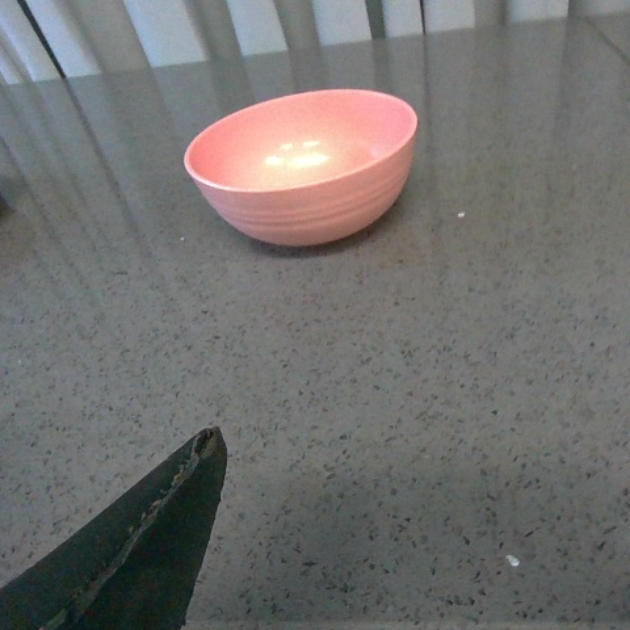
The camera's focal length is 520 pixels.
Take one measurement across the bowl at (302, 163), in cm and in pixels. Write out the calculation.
Physical span ≈ 11.3 cm
Edges: (198, 187), (412, 152)
Apparent span = √((412 − 198)² + (187 − 152)²) = 217 px
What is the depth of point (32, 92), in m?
0.638
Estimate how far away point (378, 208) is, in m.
0.290
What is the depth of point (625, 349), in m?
0.222
